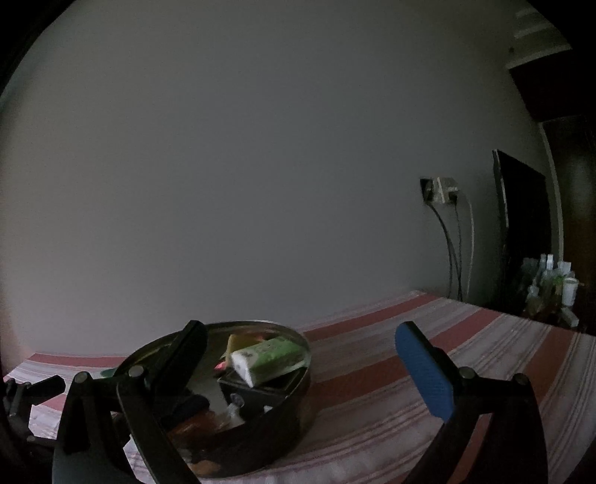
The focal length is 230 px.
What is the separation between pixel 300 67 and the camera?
0.514 meters

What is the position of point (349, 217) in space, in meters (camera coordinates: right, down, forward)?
(0.138, -0.102, 0.598)

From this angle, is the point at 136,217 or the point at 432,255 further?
the point at 432,255

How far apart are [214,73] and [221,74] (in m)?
0.023

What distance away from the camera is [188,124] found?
44.7cm

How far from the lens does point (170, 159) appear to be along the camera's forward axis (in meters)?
0.444

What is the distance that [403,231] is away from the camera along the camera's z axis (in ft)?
2.185

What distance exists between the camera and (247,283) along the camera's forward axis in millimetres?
529

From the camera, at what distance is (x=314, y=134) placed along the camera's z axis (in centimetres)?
54.5

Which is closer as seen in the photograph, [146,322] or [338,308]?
[146,322]

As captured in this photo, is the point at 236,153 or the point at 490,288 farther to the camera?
the point at 490,288

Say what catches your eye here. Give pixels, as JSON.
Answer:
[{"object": "tissue pack", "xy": [268, 357]}, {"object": "tin", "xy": [261, 421]}, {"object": "dark screen", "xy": [522, 209]}]

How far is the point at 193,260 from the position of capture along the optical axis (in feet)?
1.589

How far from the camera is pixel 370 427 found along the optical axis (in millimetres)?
215

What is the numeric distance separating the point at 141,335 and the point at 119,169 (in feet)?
1.354

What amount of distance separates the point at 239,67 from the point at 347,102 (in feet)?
1.086

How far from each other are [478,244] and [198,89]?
1.239 metres

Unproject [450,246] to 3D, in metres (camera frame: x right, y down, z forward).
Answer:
(0.600, -0.039, 0.763)
